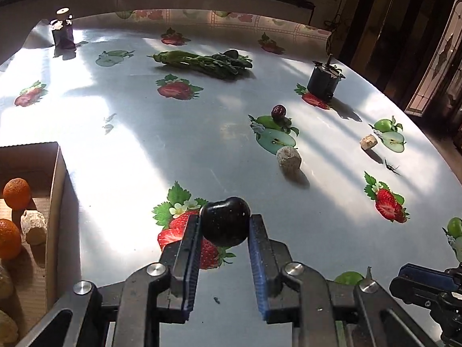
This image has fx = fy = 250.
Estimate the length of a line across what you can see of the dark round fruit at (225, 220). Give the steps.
Actual size ≈ 2.4 cm
Opposite edges: (220, 201), (232, 246)
Size in pixels = sqrt((232 - 220)^2 + (246 - 201)^2) = 47 px
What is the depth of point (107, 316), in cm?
6.4
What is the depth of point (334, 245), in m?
0.229
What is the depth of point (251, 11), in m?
1.180
